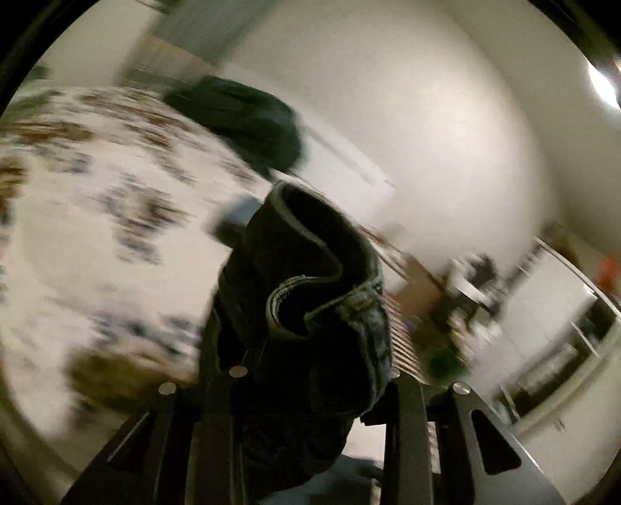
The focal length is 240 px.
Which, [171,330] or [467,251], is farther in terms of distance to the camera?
[467,251]

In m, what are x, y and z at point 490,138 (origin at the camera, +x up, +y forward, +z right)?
(1.253, 1.683, 1.799)

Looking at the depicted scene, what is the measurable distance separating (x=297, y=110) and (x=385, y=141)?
795mm

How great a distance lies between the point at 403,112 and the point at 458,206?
106.7 centimetres

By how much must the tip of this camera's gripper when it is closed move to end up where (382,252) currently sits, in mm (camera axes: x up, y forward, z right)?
(122, 1916, 611)

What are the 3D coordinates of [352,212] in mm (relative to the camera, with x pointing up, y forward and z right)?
(435, 2039, 338)

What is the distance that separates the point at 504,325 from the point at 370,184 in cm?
219.8

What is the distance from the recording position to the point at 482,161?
1.81 metres

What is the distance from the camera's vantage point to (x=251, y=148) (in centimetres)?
111.5

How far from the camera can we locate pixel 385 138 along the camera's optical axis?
1.80 m

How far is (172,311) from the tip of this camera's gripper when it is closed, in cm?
30.5

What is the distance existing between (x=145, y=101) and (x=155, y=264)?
1.06 meters

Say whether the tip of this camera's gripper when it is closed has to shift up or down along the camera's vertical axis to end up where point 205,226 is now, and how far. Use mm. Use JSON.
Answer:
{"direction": "up", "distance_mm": 120}

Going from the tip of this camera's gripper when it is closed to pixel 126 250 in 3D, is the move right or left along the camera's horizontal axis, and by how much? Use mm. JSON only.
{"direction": "left", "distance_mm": 324}

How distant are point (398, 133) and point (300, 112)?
2.827 feet

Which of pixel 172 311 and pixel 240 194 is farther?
pixel 240 194

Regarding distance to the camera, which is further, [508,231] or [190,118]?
[508,231]

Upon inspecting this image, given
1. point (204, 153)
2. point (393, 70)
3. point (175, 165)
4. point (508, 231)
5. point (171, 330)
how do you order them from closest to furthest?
point (171, 330) < point (175, 165) < point (204, 153) < point (393, 70) < point (508, 231)

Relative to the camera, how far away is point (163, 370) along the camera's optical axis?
0.27 m

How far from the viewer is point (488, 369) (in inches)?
74.52

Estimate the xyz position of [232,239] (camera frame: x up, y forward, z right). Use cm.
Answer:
(5.1, 52.5, -18.5)

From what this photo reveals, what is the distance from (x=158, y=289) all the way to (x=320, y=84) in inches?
78.75

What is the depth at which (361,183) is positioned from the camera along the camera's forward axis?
1945mm

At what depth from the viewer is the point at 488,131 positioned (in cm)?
165.3

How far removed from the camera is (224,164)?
0.89 metres

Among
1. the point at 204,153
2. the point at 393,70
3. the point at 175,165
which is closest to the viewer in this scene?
the point at 175,165

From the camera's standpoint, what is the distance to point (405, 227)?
218.2cm
